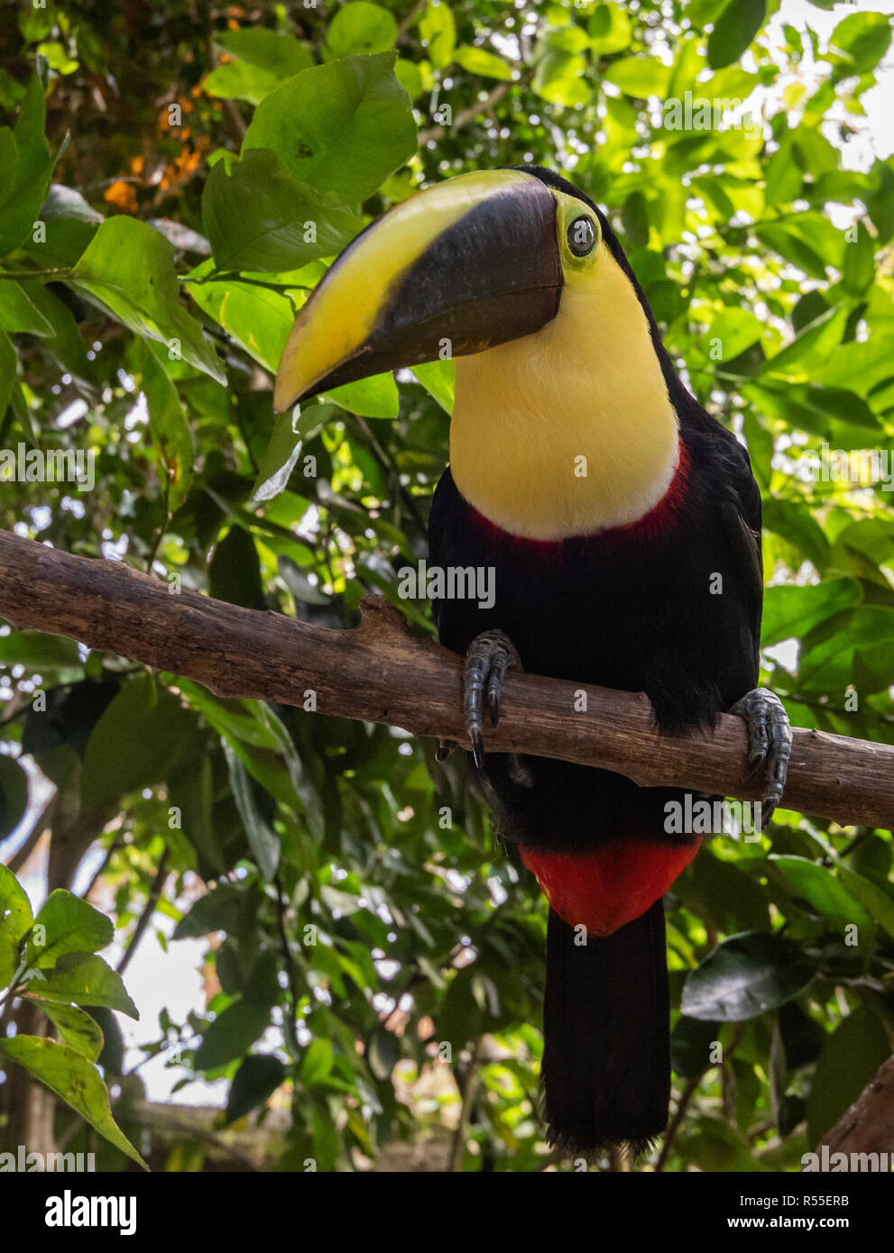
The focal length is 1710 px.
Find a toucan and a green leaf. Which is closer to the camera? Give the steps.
Toucan: pixel (568, 579), depth ≈ 82.1 cm
Green leaf: pixel (338, 125), depth ≈ 74.3 cm
Depths: 74.3 < 82.1
Answer: green leaf
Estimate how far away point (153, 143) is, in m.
1.179
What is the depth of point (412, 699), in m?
0.745
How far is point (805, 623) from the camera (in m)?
0.944
